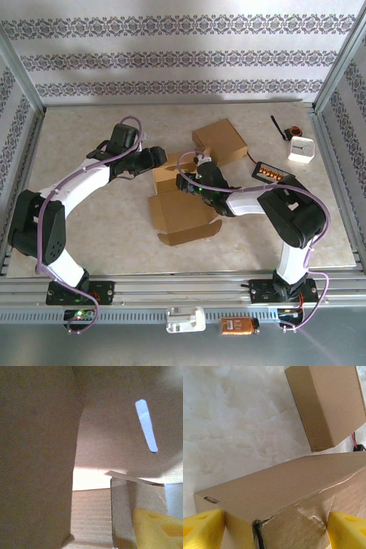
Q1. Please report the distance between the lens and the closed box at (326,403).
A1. About 0.261 meters.

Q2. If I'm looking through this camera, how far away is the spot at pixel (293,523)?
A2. Its depth is about 0.079 meters.

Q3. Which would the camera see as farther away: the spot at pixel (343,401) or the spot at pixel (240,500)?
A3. The spot at pixel (343,401).

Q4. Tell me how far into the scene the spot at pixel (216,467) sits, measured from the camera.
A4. Maybe 0.202 meters.

